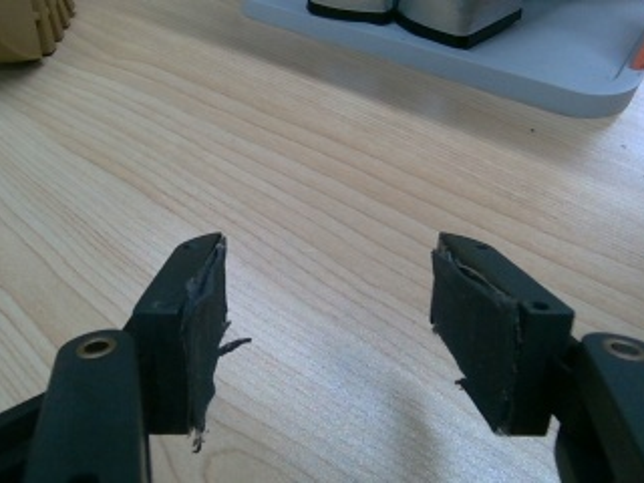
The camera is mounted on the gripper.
[request] From this vantage point, how far off is the spot at (477, 196)? Answer in a sentence.
[reply] The camera's distance to the spot at (477, 196) comes out to 182 mm.
[request] How far off is the spot at (477, 196) from the spot at (149, 331)? Answer in a sentence.
[reply] The distance separating the spot at (149, 331) and the spot at (477, 196) is roughly 149 mm.
[request] What's the depth of the spot at (435, 407) in this frame? Answer in a sentence.
[reply] Seen from the camera, the spot at (435, 407) lies at a depth of 132 mm.
